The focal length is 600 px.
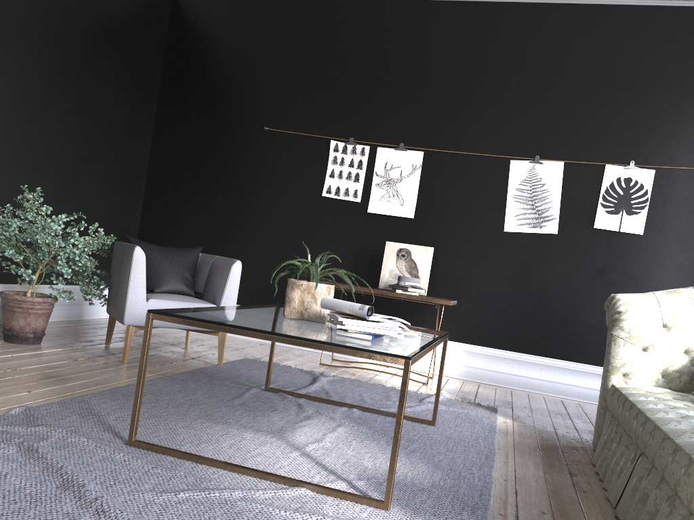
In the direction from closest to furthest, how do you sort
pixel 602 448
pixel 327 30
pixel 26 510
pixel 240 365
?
pixel 26 510
pixel 602 448
pixel 240 365
pixel 327 30

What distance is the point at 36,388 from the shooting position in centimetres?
312

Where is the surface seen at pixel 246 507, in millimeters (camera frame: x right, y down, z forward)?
(-336, 788, 2009)

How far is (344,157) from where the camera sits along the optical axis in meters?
5.92

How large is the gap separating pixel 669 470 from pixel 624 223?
3.63 metres

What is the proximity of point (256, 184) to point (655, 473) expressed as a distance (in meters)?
4.73

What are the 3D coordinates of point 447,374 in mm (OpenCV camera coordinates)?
(931, 945, 5559)

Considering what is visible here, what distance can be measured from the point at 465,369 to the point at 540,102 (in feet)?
8.30

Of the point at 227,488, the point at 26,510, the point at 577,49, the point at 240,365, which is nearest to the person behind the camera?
the point at 26,510

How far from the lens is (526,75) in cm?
551

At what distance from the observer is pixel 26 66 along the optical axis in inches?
188

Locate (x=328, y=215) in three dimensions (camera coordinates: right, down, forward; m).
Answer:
(-0.18, -0.56, 5.95)

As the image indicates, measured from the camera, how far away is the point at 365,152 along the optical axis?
19.3ft

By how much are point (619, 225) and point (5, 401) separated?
4.77m

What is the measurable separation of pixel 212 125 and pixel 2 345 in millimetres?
3177

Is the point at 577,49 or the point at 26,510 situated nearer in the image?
the point at 26,510

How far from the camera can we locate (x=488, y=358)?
18.0ft

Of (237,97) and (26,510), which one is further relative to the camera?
(237,97)

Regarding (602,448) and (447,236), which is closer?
(602,448)

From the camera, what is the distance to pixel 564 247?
5.37 meters

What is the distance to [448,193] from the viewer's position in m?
5.65

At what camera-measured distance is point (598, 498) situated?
2.66m

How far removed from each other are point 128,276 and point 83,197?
6.53 feet
